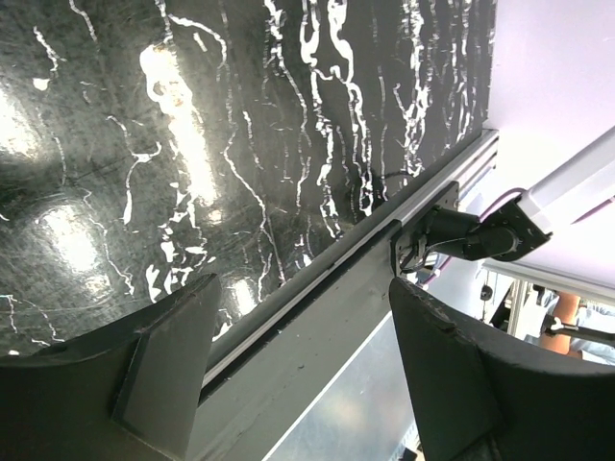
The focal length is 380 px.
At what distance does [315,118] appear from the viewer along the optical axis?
0.316 meters

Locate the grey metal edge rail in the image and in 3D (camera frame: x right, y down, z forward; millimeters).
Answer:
(365, 259), at (66, 30, 436)

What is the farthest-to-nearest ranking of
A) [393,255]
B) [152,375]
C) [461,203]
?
[461,203] → [393,255] → [152,375]

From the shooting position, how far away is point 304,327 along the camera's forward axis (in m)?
0.372

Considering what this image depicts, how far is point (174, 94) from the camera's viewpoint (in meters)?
0.219

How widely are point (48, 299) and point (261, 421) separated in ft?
0.762

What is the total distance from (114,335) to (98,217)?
0.479 ft

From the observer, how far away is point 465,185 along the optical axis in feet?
2.108

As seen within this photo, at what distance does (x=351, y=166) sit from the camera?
14.62 inches

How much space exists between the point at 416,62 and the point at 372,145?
12.0 cm

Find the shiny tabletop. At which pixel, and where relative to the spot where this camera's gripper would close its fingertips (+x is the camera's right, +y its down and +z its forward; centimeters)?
[192,144], offset (-7.1, -7.6, 8.6)

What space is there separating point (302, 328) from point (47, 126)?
0.884ft

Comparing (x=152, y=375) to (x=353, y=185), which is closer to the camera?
(x=152, y=375)

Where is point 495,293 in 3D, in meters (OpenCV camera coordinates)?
(0.517, 0.165, 1.032)

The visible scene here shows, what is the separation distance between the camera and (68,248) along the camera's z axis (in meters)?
0.195

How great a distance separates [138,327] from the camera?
87 millimetres

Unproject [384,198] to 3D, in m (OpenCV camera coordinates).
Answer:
(0.088, -0.042, 0.437)

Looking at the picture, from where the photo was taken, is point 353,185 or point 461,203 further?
point 461,203

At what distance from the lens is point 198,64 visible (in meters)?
0.226
